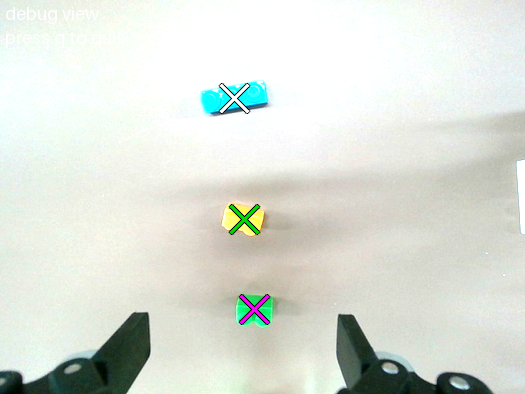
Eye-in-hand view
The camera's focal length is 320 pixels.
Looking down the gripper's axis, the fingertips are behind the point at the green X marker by 34 cm.
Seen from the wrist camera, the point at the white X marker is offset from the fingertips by 3 cm to the left.
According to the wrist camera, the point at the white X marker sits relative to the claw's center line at 18 cm up.
